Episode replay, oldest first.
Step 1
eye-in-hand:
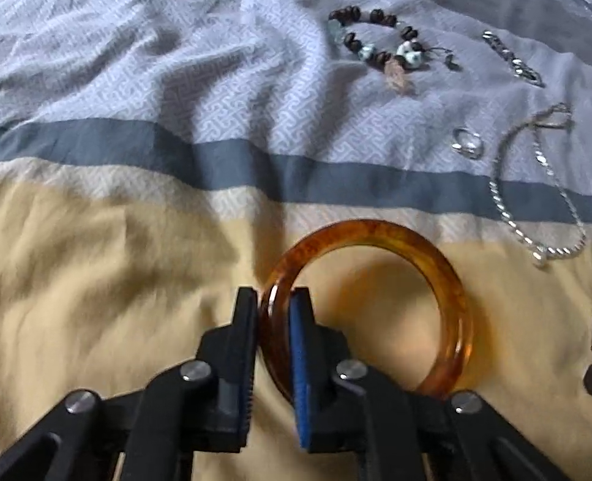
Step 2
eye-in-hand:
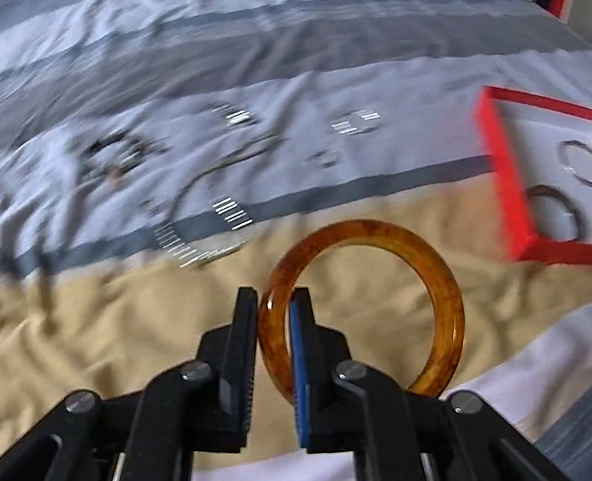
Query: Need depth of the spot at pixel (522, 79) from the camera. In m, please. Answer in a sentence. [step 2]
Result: I'd say 0.425 meters.
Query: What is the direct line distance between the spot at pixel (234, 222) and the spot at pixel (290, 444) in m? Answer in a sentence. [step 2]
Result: The distance is about 0.173 meters.
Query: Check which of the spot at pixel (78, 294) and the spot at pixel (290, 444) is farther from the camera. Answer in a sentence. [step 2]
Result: The spot at pixel (78, 294) is deeper.
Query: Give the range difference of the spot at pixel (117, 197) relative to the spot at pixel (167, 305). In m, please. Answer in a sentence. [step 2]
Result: The spot at pixel (117, 197) is farther by 0.055 meters.
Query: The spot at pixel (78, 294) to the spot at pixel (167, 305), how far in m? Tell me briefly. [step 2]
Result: Approximately 0.078 meters.
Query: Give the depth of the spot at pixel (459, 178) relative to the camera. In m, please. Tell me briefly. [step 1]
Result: About 0.173 meters from the camera.
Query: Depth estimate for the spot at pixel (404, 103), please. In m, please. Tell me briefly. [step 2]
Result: About 0.390 meters from the camera.
